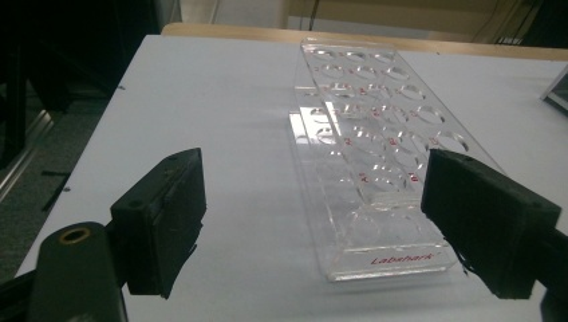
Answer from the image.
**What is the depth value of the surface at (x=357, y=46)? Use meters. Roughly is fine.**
Roughly 0.23 meters.

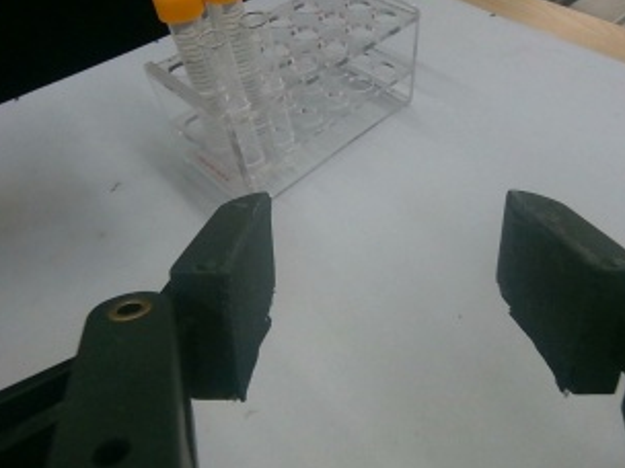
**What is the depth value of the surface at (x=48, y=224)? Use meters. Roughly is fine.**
Roughly 0.29 meters.

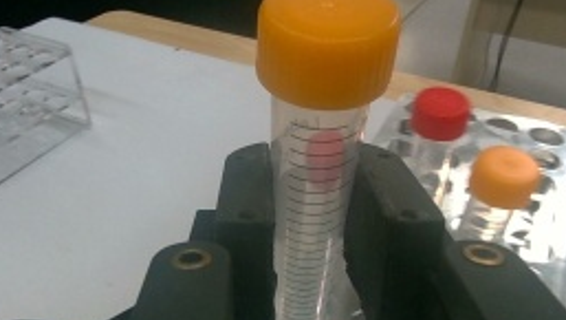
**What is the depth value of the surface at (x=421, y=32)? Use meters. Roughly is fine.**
Roughly 2.36 meters.

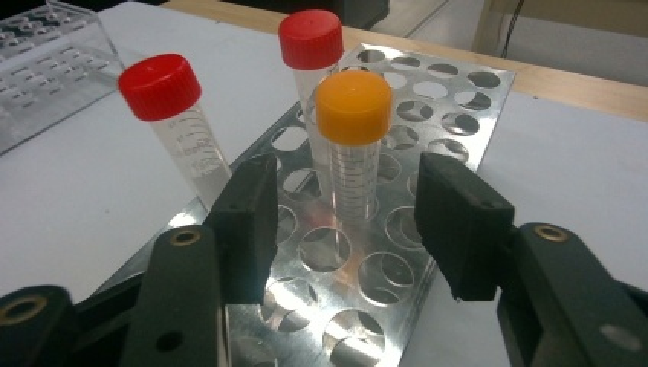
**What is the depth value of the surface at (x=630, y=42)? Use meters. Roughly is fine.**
Roughly 1.67 meters.

